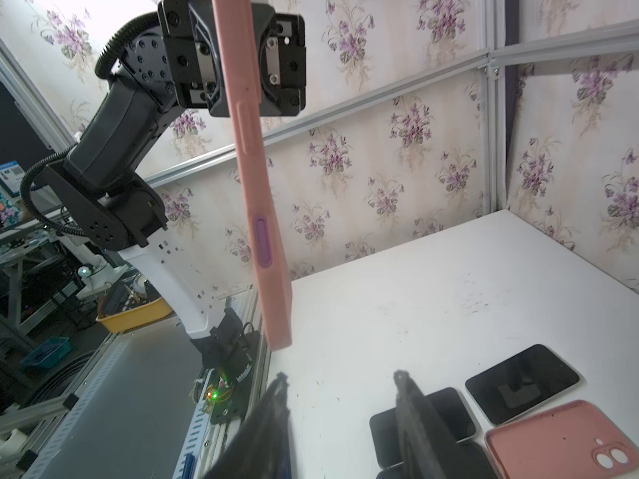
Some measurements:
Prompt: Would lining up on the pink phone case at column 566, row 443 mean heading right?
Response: Yes.

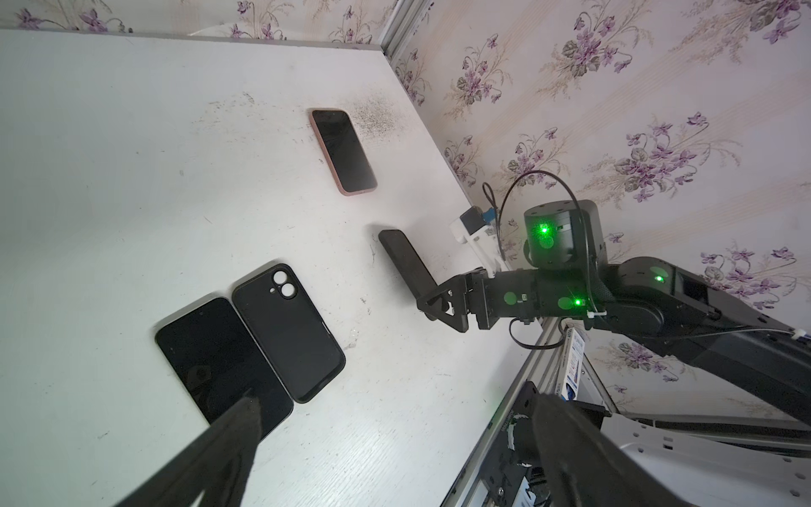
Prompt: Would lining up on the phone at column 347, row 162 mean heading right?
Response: No.

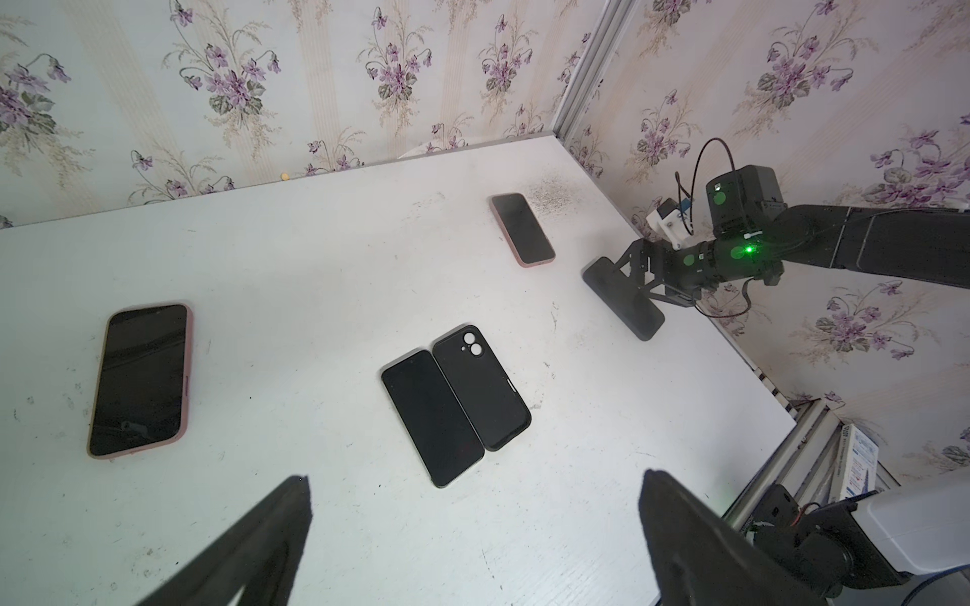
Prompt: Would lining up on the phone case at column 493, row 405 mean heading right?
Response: Yes.

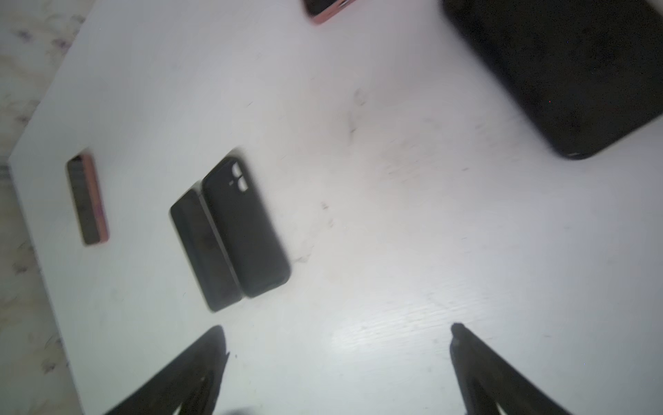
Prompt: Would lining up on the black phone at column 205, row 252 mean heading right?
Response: No.

